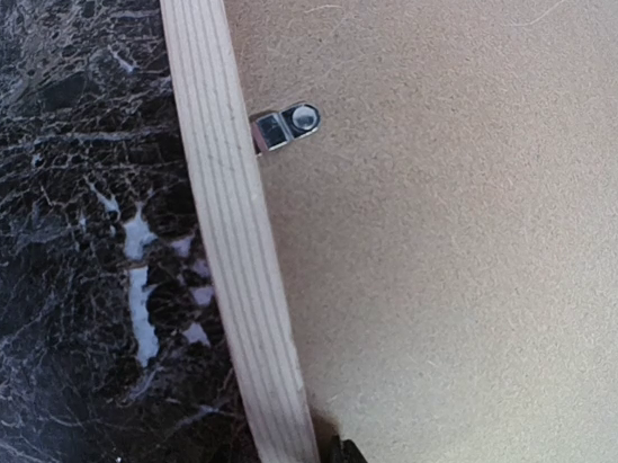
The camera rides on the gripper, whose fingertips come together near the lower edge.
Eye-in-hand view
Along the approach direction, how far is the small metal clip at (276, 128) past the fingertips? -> About 3.4 cm along the axis.
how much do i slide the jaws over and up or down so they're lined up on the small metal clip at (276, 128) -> Shift 0.3 cm left and 7.8 cm up.
